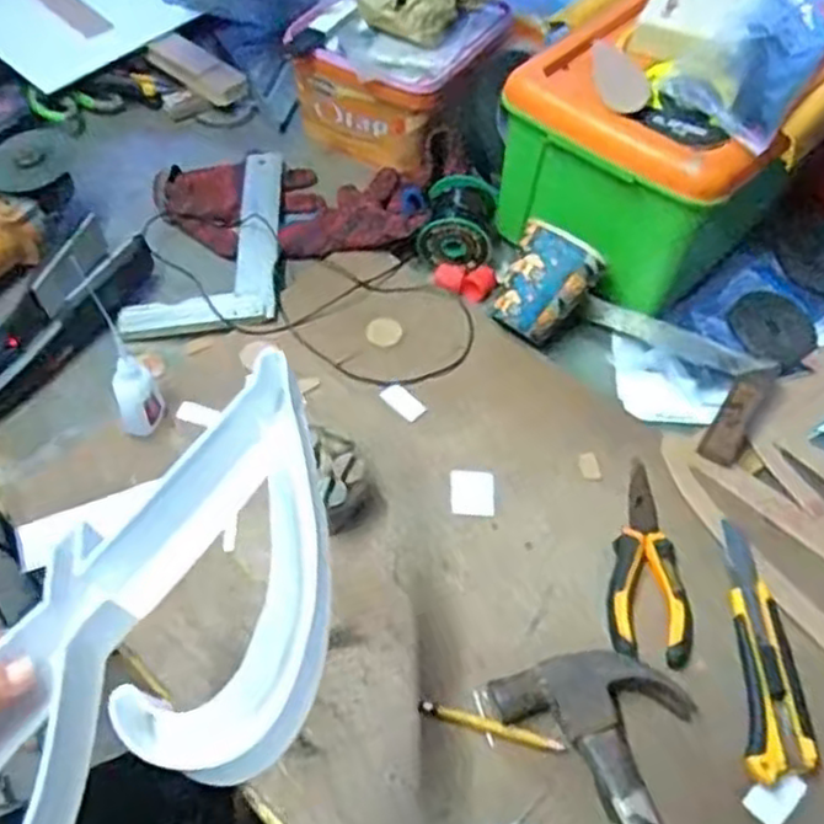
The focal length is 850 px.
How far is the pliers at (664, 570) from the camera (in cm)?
62.3
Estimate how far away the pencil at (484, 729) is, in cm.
56.3
